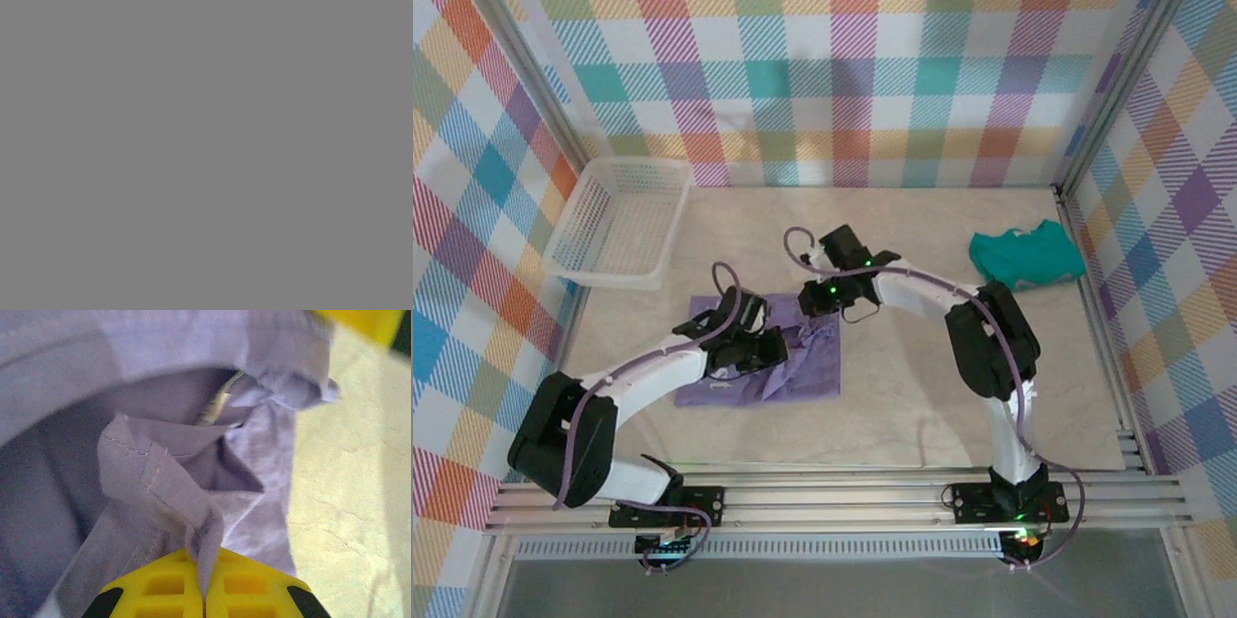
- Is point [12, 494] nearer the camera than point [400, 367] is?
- Yes.
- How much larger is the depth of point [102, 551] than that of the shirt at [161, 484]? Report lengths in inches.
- 0.8 in.
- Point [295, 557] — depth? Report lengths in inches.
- 8.2 in.
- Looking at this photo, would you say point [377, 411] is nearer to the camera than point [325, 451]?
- No.
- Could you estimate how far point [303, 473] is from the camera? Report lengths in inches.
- 7.9 in.
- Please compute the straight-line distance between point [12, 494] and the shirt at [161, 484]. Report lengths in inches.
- 2.7 in.
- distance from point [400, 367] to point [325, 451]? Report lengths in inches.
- 5.4 in.
